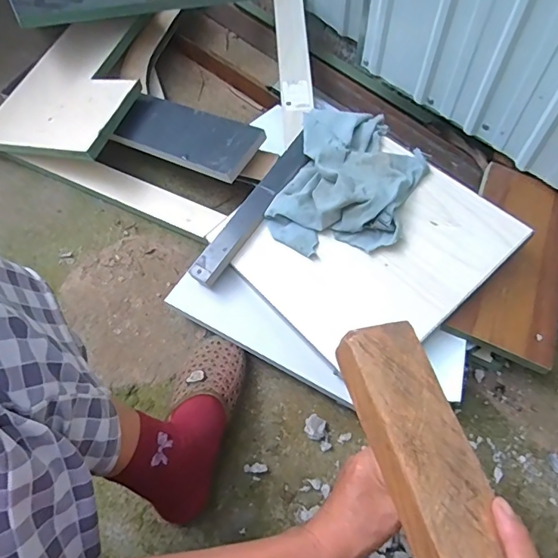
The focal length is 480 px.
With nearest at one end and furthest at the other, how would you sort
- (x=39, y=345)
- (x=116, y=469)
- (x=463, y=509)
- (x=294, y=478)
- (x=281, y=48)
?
(x=463, y=509) < (x=39, y=345) < (x=116, y=469) < (x=294, y=478) < (x=281, y=48)

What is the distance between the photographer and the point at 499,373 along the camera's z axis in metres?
0.62

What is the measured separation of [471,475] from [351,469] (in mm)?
116

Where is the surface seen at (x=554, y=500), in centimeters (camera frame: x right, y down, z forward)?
(31.8, 25.5, 54.7)

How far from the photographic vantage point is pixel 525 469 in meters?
0.56

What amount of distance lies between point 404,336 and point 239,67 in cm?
75.8

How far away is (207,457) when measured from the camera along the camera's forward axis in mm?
514

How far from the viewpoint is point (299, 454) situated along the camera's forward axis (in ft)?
1.89

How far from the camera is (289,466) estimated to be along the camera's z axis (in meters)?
0.57

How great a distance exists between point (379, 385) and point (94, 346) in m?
0.47

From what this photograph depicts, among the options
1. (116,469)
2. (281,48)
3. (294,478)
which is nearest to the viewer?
(116,469)

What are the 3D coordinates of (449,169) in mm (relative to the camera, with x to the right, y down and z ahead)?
(281, -180, 784)

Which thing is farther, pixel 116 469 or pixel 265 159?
pixel 265 159

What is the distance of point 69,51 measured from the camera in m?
0.86

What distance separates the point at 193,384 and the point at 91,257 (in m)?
0.28

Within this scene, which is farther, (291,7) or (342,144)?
(291,7)

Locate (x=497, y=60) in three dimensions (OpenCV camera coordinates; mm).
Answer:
(279, -280, 608)

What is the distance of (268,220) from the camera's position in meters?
0.64

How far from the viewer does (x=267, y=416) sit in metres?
0.60

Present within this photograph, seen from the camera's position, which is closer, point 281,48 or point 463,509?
point 463,509

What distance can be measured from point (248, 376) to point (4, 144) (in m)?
0.53

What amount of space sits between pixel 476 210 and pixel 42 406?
20.44 inches

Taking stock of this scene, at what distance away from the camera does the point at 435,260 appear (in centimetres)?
57.7
